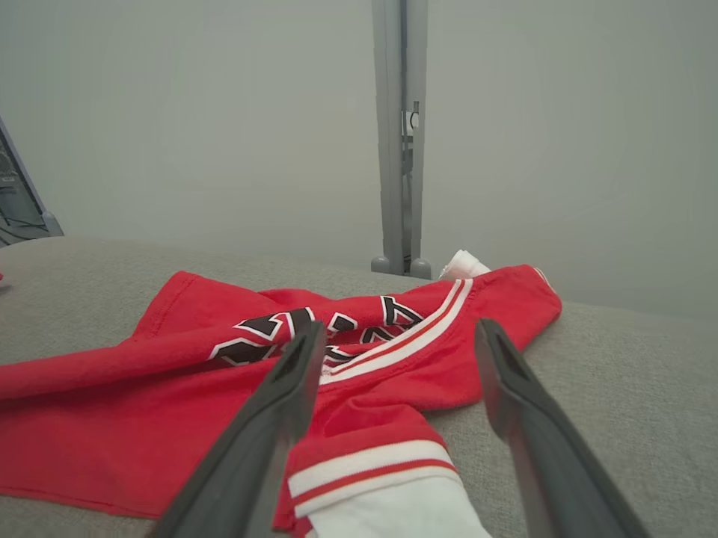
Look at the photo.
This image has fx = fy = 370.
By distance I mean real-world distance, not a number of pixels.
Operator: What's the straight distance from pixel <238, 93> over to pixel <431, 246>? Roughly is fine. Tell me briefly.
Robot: The distance separating pixel <238, 93> and pixel <431, 246> is roughly 42 cm.
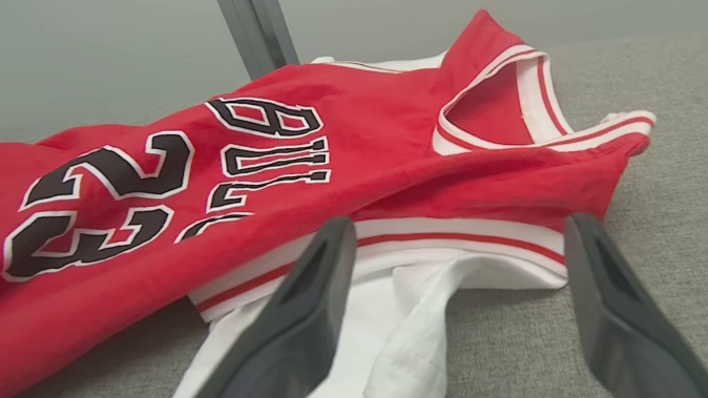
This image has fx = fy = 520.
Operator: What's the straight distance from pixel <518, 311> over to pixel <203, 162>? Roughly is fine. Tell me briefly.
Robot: The distance separating pixel <518, 311> and pixel <203, 162> is roughly 19 cm.
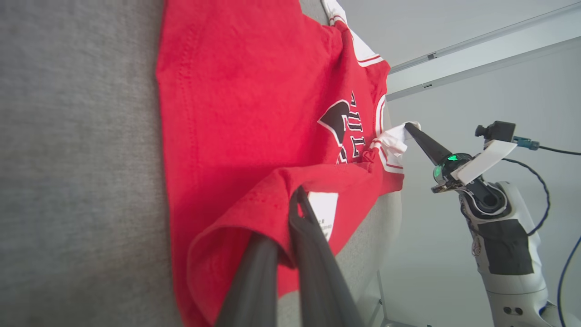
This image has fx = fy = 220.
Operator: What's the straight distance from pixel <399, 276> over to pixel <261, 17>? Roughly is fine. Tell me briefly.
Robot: The distance separating pixel <399, 276> and pixel <261, 17> is roughly 131 cm.
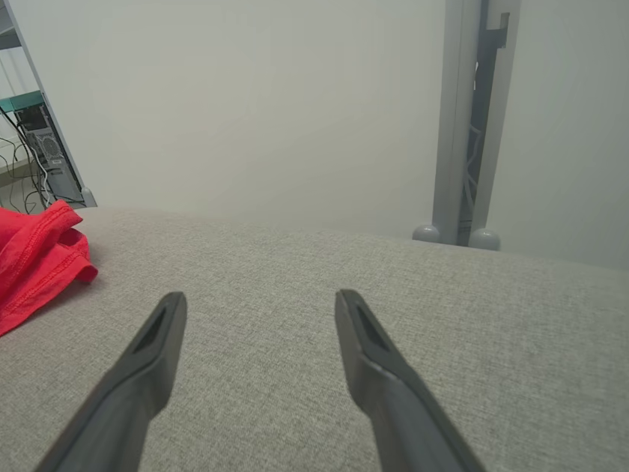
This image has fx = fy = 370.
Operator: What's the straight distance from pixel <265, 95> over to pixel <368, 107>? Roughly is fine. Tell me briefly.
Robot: The distance separating pixel <265, 95> and pixel <368, 107> is roughly 17 cm.
